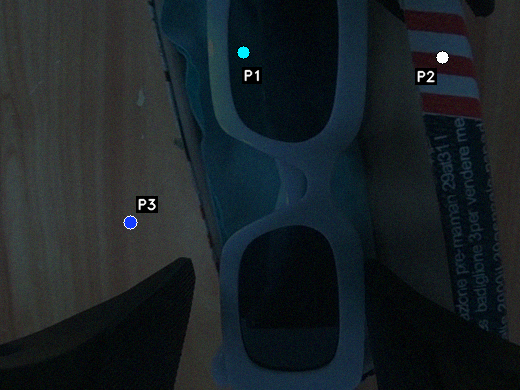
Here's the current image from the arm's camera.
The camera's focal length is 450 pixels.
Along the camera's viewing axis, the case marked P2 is 3.4 inches out.
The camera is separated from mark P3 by 8.0 inches.
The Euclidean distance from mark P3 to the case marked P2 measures 6.0 inches.
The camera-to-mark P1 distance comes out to 5.3 inches.
